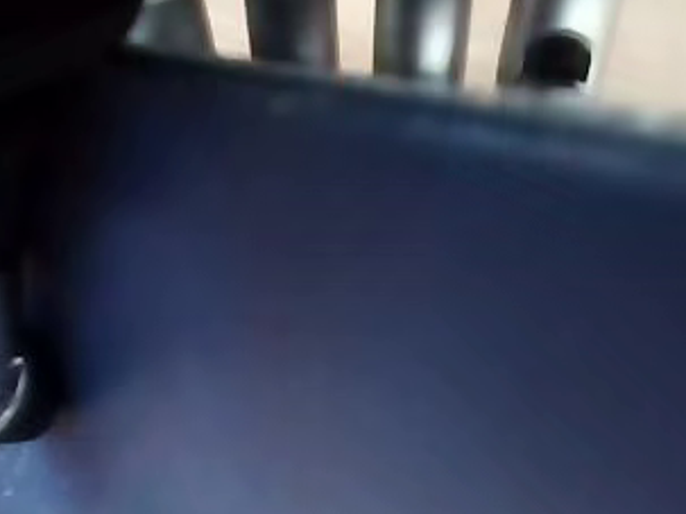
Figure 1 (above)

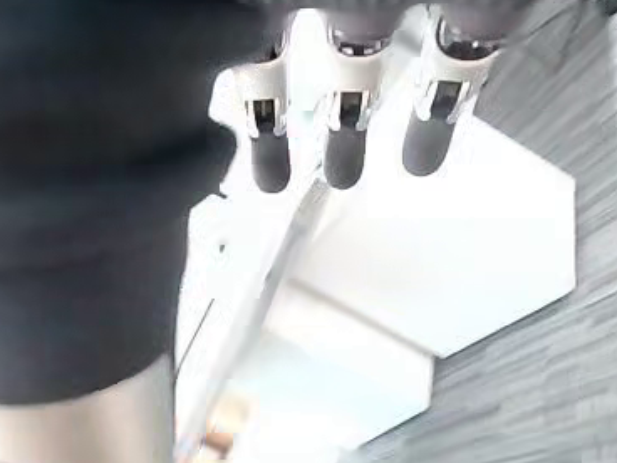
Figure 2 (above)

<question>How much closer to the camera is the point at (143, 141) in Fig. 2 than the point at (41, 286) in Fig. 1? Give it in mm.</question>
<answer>26</answer>
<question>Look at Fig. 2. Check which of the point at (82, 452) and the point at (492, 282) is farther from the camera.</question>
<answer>point at (492, 282)</answer>
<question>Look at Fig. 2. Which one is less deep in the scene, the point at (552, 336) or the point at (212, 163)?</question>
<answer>point at (212, 163)</answer>
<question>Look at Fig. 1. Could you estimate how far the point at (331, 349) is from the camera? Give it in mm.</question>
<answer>64</answer>
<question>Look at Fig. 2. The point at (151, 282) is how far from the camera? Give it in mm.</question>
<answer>74</answer>
